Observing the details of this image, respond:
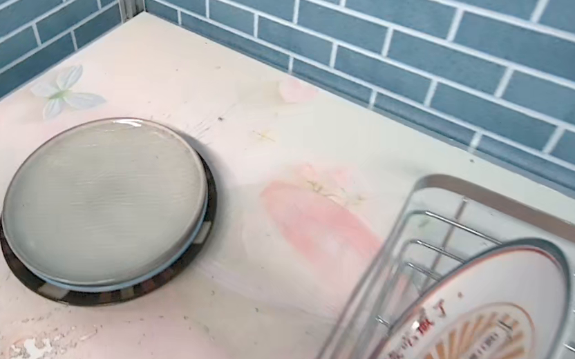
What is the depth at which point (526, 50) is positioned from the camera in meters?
0.530

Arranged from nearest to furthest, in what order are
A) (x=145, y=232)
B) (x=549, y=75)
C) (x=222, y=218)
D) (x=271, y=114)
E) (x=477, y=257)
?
(x=477, y=257)
(x=145, y=232)
(x=222, y=218)
(x=549, y=75)
(x=271, y=114)

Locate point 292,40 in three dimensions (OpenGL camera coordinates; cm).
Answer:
(0.1, 18.0, -67.1)

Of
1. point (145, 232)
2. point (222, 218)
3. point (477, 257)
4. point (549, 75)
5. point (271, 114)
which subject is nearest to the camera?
point (477, 257)

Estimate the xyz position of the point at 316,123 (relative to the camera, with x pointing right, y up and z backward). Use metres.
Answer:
(0.028, 0.063, -0.602)

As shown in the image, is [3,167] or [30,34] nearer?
[3,167]

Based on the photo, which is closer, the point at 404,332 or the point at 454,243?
the point at 404,332

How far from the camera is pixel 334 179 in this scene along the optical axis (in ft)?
1.779

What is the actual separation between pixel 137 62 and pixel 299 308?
423 mm

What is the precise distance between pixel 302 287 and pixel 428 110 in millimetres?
287

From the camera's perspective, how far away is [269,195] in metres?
0.519

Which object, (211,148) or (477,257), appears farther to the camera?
(211,148)

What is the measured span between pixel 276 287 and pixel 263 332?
0.147ft

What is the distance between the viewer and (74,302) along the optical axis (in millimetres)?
380

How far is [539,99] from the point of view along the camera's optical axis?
0.552 metres

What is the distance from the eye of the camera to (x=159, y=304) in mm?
417

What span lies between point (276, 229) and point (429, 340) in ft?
0.661

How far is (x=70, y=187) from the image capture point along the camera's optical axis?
0.463 meters

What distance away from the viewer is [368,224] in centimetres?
50.6

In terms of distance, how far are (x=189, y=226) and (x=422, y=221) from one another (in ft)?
0.778

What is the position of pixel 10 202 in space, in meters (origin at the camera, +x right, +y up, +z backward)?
(-0.277, -0.023, -0.418)

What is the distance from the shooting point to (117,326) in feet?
1.305

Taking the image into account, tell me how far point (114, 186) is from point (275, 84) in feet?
0.880
